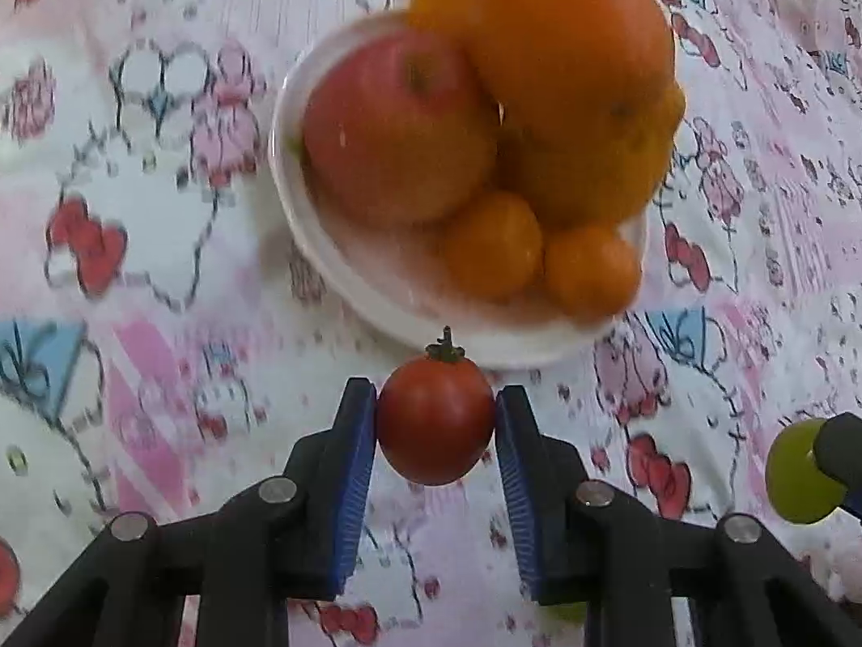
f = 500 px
Nearer to camera: the pink cartoon-print cloth at pixel (99, 327), or the red tomato at pixel (437, 404)?
Answer: The red tomato
Ignore everything else; how wide is the red tomato at pixel (437, 404), in millimeters?
Answer: 33 mm
Distance between the green fruit at pixel (801, 492) and the pink cartoon-print cloth at pixel (99, 327) please
Give it in millimeters.
Answer: 248 mm
What's the camera depth reading for the green fruit at pixel (801, 492), in millimeters?
Answer: 108 mm
